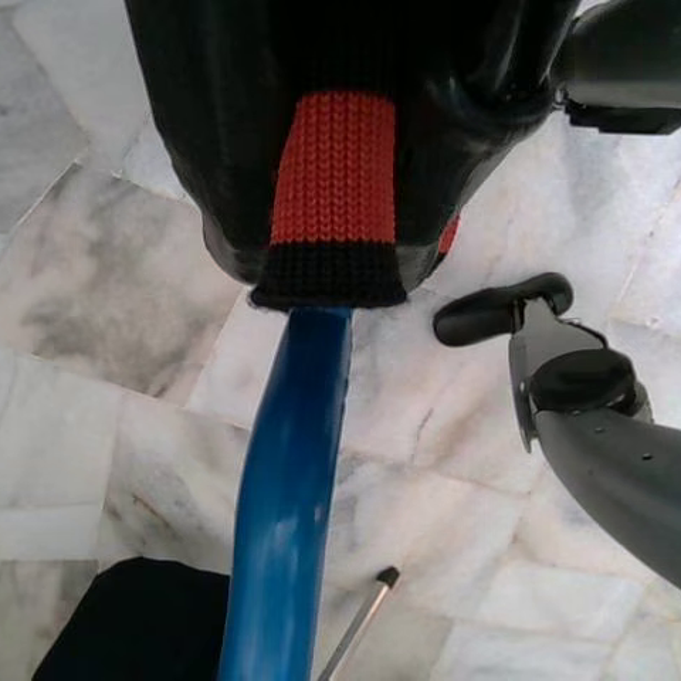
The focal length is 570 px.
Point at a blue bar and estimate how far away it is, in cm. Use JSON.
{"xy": [281, 512], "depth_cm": 6.7}
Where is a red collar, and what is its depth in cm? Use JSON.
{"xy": [334, 192], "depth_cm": 5.7}
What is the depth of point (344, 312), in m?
0.079
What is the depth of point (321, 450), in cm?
7.3
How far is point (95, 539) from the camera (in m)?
0.951
